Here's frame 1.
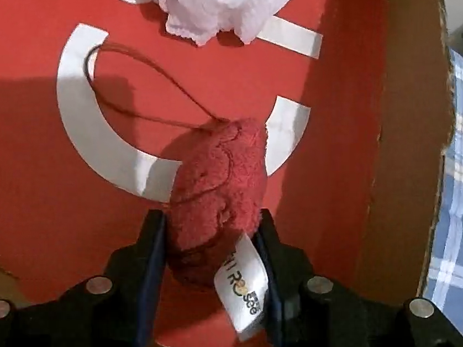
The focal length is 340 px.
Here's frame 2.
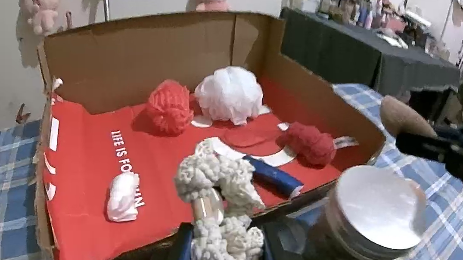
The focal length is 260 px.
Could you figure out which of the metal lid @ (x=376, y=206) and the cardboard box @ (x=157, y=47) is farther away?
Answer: The cardboard box
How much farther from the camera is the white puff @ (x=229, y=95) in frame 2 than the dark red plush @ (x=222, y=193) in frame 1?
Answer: 230 mm
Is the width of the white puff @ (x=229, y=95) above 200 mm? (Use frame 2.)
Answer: No
